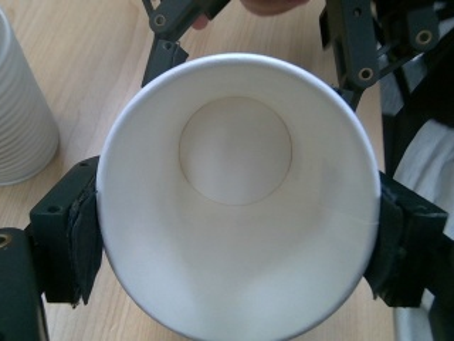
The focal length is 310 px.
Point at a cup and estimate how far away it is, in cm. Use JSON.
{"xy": [237, 192], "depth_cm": 15.1}
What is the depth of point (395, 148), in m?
0.279
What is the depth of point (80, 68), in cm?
25.9
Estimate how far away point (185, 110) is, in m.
0.112
